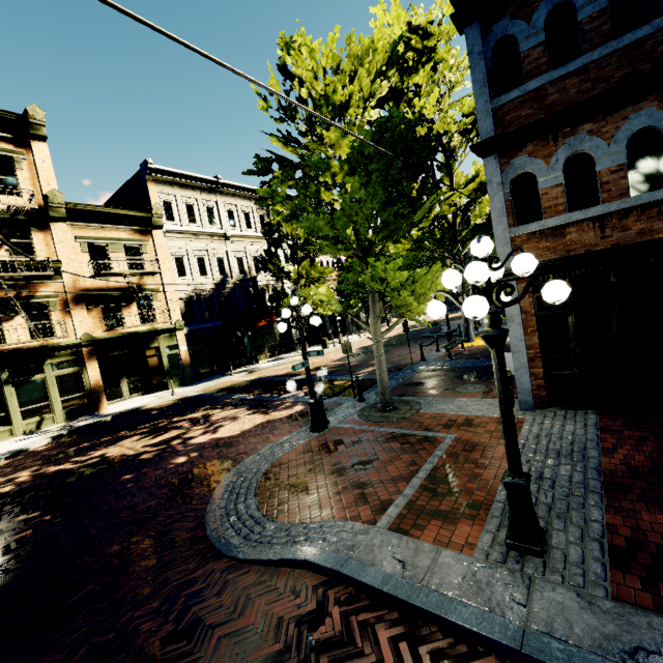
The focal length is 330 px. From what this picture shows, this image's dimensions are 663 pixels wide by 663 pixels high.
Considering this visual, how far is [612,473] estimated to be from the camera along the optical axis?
5043 mm

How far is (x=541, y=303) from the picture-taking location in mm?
7578

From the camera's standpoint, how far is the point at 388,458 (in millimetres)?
6773

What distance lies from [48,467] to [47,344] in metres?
8.10

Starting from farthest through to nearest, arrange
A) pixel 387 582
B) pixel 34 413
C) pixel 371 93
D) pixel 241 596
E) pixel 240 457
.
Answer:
pixel 34 413 > pixel 240 457 > pixel 371 93 > pixel 241 596 > pixel 387 582

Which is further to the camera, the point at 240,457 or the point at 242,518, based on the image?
the point at 240,457

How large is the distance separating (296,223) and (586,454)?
9.98 metres

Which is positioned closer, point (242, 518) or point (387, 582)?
point (387, 582)

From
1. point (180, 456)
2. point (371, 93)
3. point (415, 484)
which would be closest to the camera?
point (415, 484)

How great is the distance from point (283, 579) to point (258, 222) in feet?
91.1

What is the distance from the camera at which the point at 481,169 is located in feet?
56.4

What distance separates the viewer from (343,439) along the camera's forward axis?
26.8 feet

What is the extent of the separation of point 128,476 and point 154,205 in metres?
17.1

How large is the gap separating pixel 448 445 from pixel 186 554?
200 inches

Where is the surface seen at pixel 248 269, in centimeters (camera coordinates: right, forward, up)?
(-680, 2703, 503)

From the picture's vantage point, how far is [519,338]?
765cm

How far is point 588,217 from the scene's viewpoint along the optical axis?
21.9 ft

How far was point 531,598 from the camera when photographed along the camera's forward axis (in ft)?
10.9

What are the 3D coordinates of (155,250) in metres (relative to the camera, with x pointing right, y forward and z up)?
(-10.94, 20.66, 5.07)

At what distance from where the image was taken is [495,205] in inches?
295

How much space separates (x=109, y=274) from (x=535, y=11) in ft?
65.4

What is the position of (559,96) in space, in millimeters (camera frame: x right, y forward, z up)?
(4573, 6637, 4698)

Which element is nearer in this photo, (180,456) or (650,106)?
(650,106)
